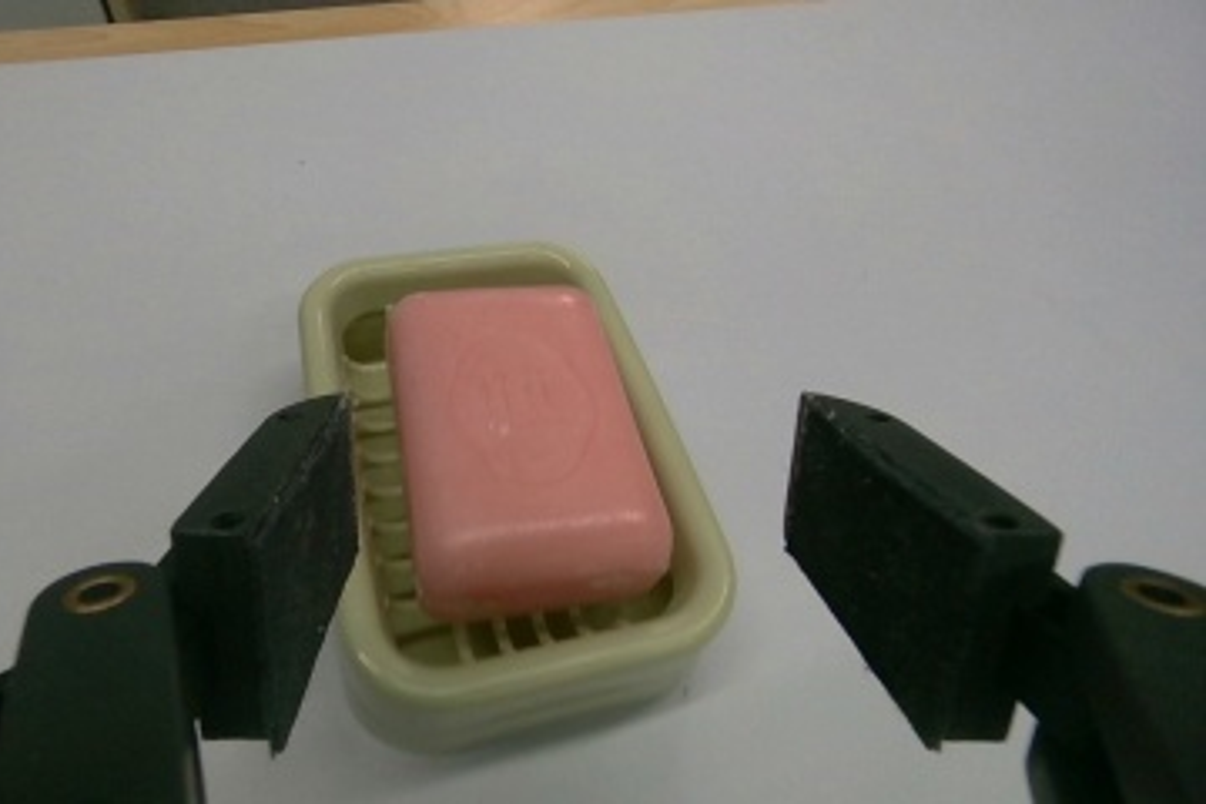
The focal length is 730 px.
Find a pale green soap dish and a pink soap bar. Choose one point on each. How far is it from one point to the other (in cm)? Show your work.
Pale green soap dish: at (453, 685), depth ~ 13.6 cm
Pink soap bar: at (541, 530), depth ~ 14.6 cm
Offset in the image plane ~ 3.2 cm
Depth offset = 14.6 - 13.6 = 1.0 cm
Straight-line distance = sqrt(offset in the image plane**2 + depth offset**2) = sqrt(3.2**2 + 1.0**2) = 3.4 cm
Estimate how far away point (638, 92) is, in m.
0.325
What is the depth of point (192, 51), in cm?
31.2
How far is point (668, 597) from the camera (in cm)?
16.2
